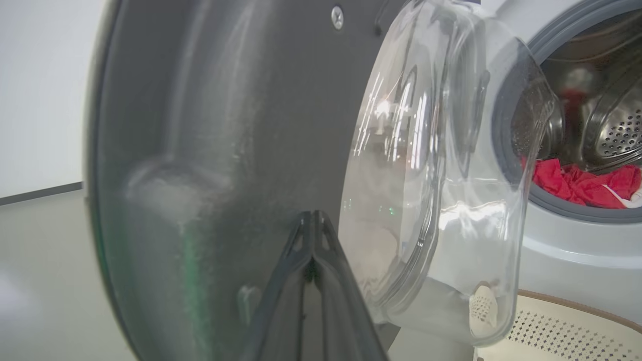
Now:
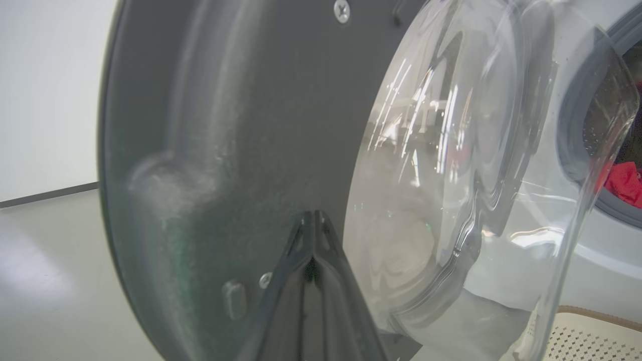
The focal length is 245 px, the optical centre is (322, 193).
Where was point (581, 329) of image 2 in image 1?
[534, 314]
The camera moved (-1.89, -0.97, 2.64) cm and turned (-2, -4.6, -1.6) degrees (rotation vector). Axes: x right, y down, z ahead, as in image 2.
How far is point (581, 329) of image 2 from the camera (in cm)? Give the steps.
Same point in image 1: (534, 314)
Lens distortion: too large to triangulate
Depth ≈ 42.5 cm
